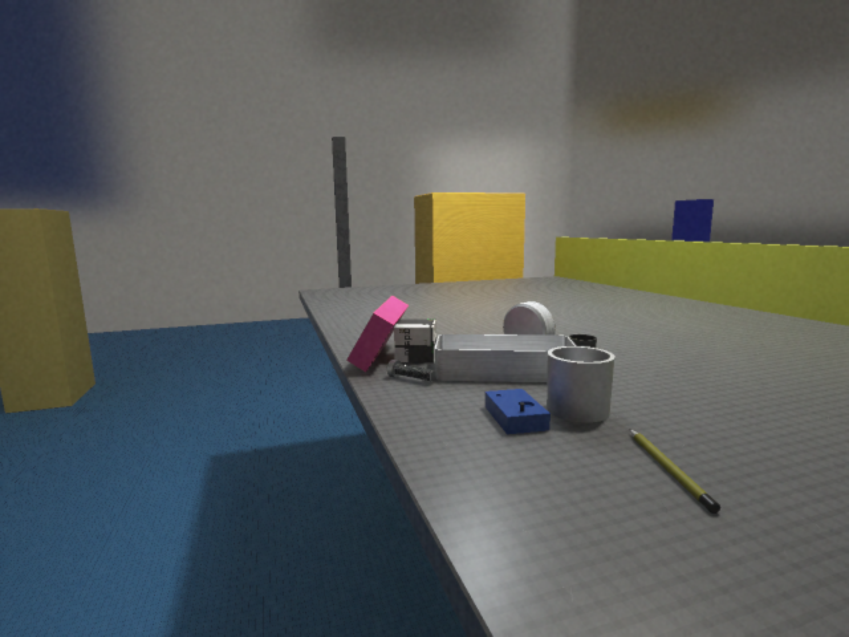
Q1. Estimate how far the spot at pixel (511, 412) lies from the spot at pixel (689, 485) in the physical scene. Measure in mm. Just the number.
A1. 174

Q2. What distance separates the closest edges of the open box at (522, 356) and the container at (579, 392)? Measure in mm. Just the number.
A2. 62

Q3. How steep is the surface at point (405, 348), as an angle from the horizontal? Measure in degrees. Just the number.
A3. 90

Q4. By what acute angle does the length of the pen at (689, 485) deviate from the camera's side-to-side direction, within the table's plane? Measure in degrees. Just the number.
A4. 88

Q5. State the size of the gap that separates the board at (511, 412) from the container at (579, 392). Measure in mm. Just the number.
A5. 20

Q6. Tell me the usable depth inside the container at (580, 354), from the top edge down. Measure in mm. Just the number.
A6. 63

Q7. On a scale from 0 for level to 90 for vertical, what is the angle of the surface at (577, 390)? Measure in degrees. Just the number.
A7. 89

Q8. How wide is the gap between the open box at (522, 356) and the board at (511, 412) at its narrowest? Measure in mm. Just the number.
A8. 81

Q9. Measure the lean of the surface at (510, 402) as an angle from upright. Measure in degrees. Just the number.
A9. 90

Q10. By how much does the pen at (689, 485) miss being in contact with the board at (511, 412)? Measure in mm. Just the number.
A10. 80

